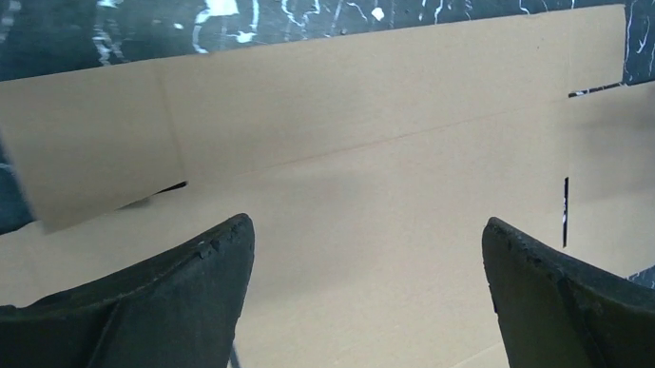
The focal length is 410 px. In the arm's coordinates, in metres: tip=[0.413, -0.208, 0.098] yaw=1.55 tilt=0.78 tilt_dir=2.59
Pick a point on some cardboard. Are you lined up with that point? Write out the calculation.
Cardboard: at (375, 138)
Where the gripper would land if it went straight down: (300, 175)
Error right in the image ≈ 0.045 m
Error up in the image ≈ 0.017 m
Image right, in the arm's axes = (cos(yaw), sin(yaw)) = (cos(1.55), sin(1.55)) = (0.021, 1.000)
Image up, in the arm's axes = (-sin(yaw), cos(yaw)) = (-1.000, 0.021)
Move = error right · image right + error up · image up = 0.045 · (0.021, 1.000) + 0.017 · (-1.000, 0.021) = (-0.016, 0.045) m
Target = tip + move = (0.413, -0.208) + (-0.016, 0.045) = (0.397, -0.163) m
Distance to move = √((-0.016)² + 0.045²) = 0.048 m
Lined up (within 0.02 m)? 0.048 ≥ 0.02, so no
